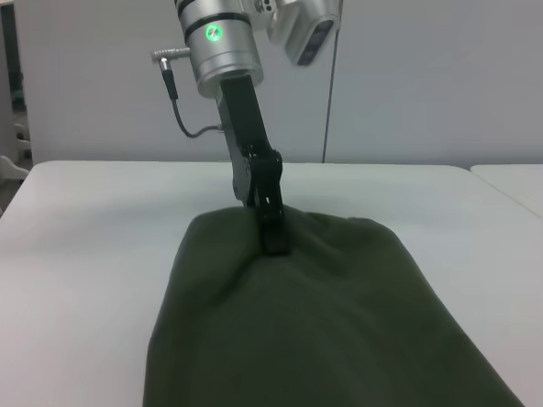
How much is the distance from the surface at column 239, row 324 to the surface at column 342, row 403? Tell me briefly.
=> About 92 millimeters.
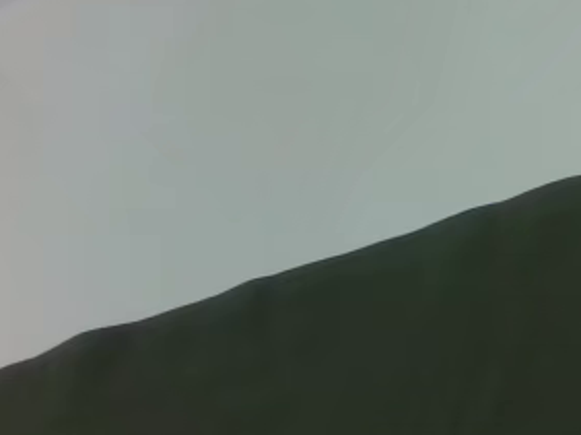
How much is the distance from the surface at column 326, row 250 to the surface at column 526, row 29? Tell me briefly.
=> About 151 millimeters.
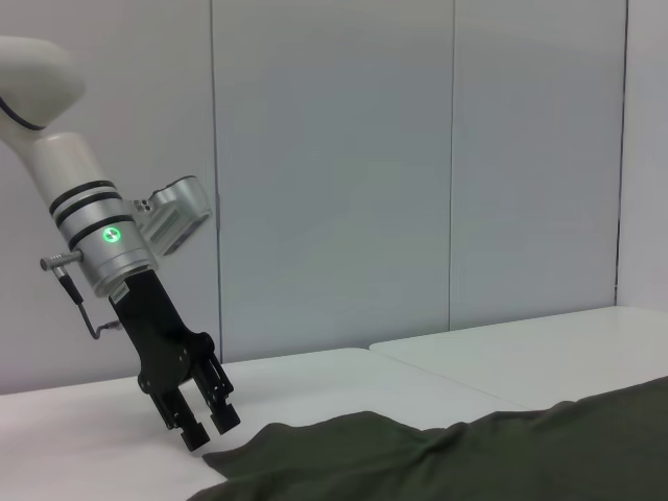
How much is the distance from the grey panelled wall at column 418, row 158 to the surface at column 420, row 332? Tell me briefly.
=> About 288 millimeters.
